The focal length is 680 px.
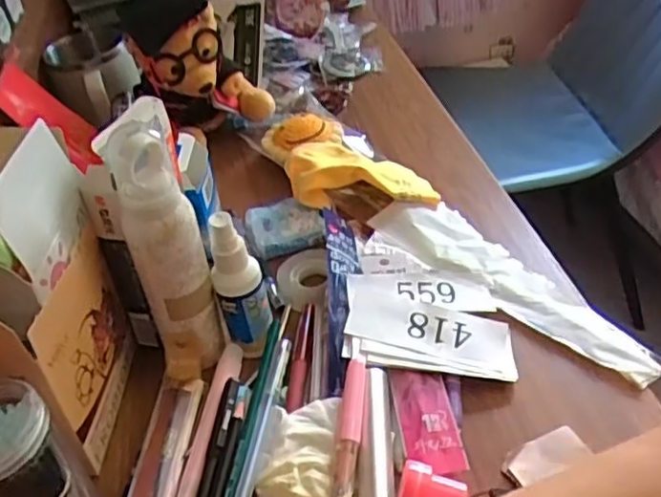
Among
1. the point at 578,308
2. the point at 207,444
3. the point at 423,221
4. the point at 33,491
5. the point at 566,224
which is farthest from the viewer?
the point at 566,224

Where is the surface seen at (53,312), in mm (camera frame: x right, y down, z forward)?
(-155, 36, 382)

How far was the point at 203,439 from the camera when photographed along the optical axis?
17.09 inches

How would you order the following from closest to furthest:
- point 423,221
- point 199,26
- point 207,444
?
1. point 207,444
2. point 423,221
3. point 199,26

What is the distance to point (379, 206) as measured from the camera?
24.30 inches

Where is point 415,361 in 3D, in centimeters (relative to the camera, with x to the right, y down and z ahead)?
(5.6, 7.5, 45.1)

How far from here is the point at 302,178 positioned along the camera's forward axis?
59.9 cm

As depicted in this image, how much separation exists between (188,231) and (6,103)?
26.7 cm

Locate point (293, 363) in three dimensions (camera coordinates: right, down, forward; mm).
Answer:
(-26, 80, 473)

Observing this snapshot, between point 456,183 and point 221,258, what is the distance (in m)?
0.27

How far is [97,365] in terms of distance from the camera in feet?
1.45

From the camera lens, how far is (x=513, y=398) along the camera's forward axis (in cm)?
44.2

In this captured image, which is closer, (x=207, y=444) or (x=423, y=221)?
(x=207, y=444)

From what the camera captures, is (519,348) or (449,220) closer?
(519,348)

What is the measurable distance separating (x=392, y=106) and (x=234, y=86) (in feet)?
0.59

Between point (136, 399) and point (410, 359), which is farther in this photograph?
point (136, 399)

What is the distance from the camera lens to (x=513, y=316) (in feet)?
1.60

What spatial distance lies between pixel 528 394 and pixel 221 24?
0.60m

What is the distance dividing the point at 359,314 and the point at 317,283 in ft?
0.30

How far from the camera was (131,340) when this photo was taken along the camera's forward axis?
506 millimetres

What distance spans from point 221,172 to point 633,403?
0.49 metres

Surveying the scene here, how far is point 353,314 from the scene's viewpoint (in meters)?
0.47

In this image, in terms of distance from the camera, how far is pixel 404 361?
1.478 ft
